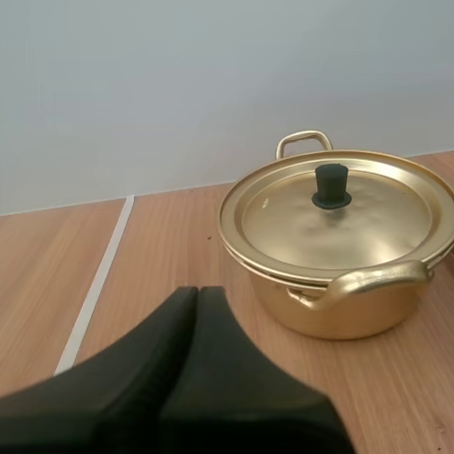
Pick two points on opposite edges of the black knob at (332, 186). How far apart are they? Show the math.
True size ≈ 3.1 cm
Opposite edges: (332, 164), (332, 209)
Size in pixels = 209 − 164 = 45 px
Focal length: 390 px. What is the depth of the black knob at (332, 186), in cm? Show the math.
Depth = focal length × true size / size in pixels = 390 × 3.1 / 45 = 26.9 cm
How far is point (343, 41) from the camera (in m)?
0.42
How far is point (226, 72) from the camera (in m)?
0.43
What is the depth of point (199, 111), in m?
0.45
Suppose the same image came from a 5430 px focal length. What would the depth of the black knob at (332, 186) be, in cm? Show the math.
Depth = focal length × true size / size in pixels = 5430 × 3.1 / 45 = 374.1 cm
